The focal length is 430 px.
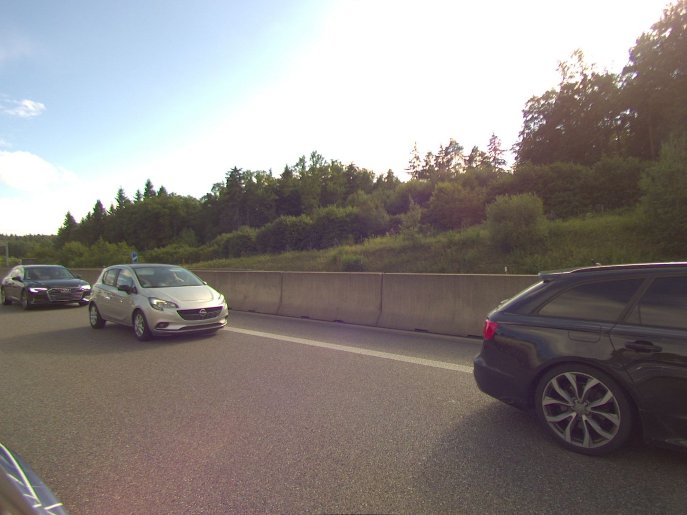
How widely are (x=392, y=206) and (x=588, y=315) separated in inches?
2613

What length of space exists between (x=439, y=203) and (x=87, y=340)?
38.9 m

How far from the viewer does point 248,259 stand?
190 ft

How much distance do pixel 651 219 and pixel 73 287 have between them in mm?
28721

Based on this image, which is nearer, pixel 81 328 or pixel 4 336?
pixel 4 336

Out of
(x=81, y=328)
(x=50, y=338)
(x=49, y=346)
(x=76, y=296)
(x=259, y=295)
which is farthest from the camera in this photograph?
(x=76, y=296)

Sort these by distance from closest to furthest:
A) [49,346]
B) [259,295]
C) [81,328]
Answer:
[49,346] → [81,328] → [259,295]

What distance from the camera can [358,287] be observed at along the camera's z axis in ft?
32.8

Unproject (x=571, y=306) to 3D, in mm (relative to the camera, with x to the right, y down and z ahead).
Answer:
(1926, 399, 3553)

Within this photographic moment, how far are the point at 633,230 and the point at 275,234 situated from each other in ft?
136

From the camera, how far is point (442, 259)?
3344 centimetres

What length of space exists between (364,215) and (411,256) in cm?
1679

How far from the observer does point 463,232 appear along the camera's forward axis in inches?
1545

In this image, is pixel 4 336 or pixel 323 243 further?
pixel 323 243

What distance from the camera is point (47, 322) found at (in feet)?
37.7

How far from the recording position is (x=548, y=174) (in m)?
36.7

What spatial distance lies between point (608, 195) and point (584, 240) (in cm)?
893

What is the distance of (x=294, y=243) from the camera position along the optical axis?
180 ft

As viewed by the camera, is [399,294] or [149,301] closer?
[149,301]

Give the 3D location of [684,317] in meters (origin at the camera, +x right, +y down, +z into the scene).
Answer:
(2.68, 0.46, 3.27)

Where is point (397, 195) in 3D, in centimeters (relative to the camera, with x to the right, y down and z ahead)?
(866, -955, 6786)

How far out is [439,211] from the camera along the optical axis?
4323 cm

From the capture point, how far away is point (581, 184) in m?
35.4
